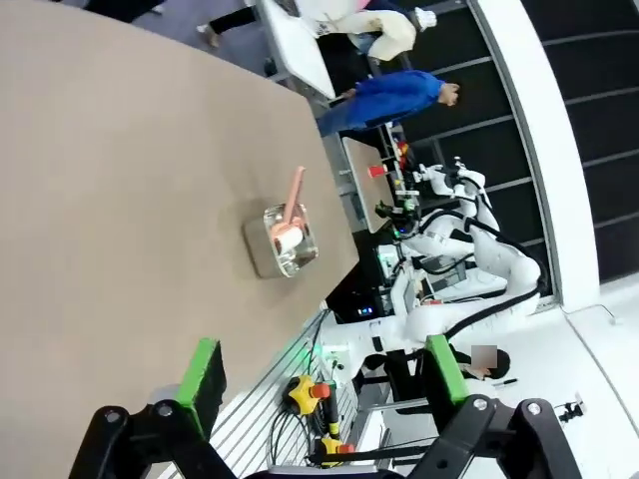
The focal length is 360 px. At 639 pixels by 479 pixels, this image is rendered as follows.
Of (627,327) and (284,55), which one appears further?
(627,327)

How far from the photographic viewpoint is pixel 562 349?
3.199 metres

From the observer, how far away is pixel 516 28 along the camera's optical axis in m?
3.528

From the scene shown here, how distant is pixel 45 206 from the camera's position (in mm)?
287

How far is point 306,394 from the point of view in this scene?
85.2 cm

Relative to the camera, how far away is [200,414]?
10.8cm

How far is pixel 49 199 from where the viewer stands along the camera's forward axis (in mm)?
293

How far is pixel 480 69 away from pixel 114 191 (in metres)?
4.801

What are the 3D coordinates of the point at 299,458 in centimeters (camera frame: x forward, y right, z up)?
(82.7, -5.1, -55.3)

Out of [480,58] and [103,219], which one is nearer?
[103,219]

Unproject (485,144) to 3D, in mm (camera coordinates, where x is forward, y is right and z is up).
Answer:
(4231, 2155, 1302)

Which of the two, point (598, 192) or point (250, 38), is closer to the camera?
point (250, 38)

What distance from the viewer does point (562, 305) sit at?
4083 millimetres

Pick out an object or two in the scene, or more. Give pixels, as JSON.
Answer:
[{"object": "pan", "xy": [283, 239]}]

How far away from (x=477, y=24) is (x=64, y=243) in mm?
5075

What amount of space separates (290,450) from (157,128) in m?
0.779

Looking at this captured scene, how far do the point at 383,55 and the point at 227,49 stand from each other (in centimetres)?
135.0

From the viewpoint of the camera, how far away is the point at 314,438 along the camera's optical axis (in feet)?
3.059
